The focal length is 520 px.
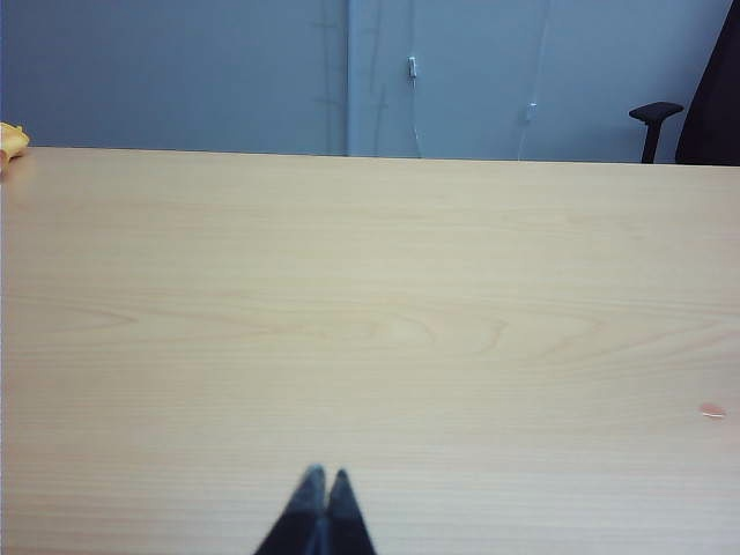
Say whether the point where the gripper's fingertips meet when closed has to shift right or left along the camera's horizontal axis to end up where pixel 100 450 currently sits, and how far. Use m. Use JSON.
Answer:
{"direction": "left", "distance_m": 0.139}

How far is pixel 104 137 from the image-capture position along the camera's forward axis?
6.584 ft

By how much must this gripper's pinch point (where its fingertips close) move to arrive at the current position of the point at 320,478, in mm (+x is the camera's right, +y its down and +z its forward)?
(-21, 64, 173)

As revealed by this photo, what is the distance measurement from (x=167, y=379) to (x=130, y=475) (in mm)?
71

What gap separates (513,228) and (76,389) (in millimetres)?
406

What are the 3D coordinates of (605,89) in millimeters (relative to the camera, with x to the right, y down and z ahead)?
(840, -706, 1966)

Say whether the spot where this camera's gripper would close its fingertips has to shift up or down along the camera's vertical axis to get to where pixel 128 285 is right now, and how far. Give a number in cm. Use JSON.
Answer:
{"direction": "up", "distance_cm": 3.3}

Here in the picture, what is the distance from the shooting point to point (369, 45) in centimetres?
185.1

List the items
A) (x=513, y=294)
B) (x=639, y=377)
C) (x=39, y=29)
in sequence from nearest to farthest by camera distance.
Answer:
(x=639, y=377), (x=513, y=294), (x=39, y=29)

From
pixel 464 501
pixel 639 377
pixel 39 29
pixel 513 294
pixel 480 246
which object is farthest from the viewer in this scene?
pixel 39 29

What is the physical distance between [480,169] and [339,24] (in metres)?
1.41

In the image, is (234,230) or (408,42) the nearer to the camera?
(234,230)

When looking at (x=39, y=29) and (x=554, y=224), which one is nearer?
(x=554, y=224)

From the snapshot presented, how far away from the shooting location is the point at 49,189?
22.91 inches

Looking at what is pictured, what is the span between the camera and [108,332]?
1.201 ft

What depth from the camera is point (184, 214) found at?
0.54m

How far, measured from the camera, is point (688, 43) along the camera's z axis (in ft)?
6.22

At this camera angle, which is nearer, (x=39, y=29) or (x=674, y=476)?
(x=674, y=476)

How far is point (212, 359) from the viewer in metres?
0.34

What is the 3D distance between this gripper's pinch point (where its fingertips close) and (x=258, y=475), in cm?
19.2

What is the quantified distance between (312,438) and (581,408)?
161 mm

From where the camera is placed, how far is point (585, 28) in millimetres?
1866

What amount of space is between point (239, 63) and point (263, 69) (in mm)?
83

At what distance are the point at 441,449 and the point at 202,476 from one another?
125 millimetres

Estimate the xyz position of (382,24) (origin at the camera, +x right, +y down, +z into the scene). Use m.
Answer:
(0.008, -0.878, 1.820)

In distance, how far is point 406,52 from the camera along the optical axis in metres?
1.87

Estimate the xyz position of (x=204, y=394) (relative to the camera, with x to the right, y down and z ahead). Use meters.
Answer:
(-0.106, 0.070, 0.317)
